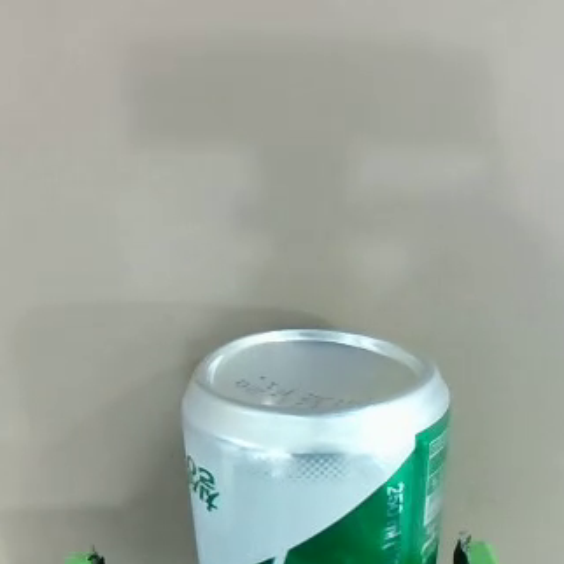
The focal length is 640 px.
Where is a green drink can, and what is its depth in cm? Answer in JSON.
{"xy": [314, 426], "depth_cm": 9.4}
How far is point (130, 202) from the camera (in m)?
0.126
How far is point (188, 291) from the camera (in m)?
0.133
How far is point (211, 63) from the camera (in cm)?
11.7
